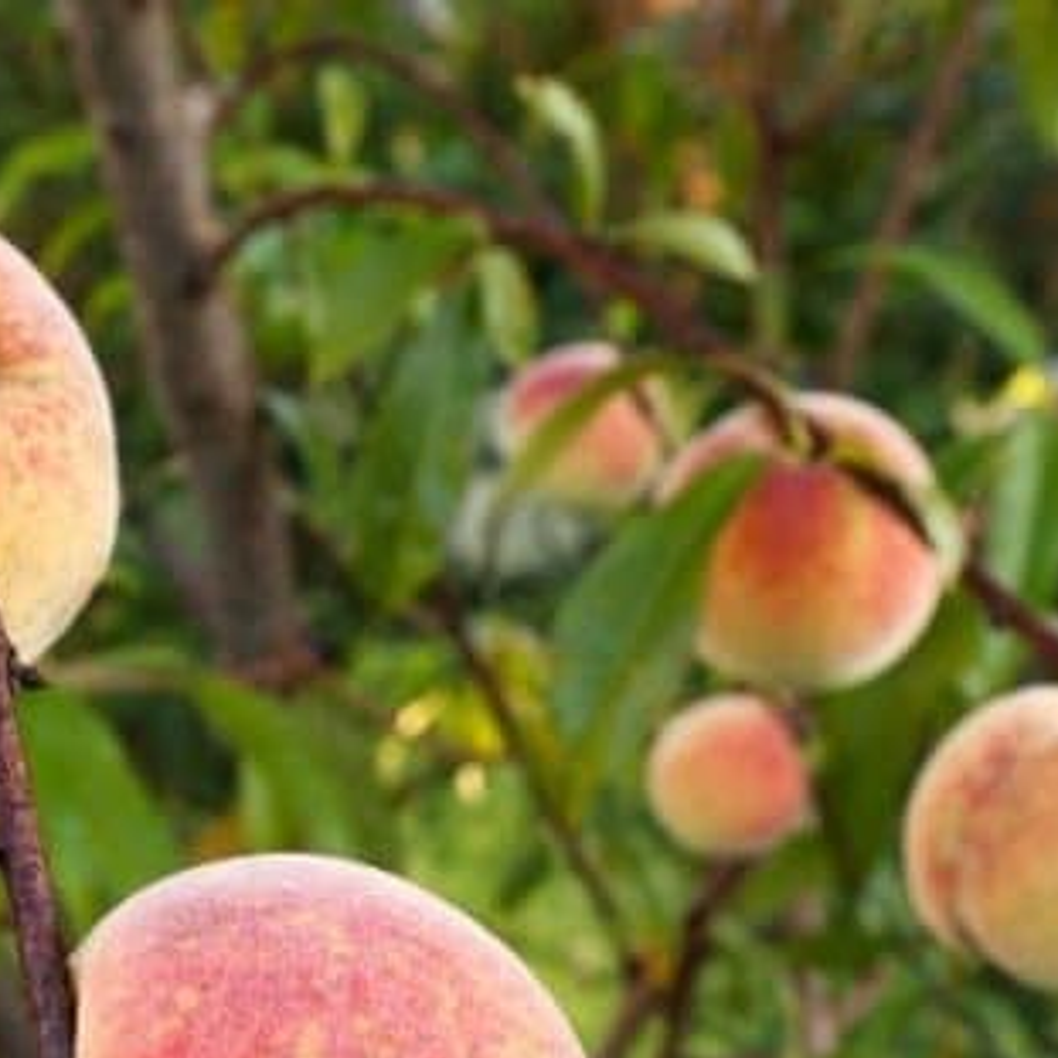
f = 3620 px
What's the range from the camera to the green leaf at [637, 617]? Answer in a sentence.
Measured from the camera, the green leaf at [637, 617] is 26.5 inches away.
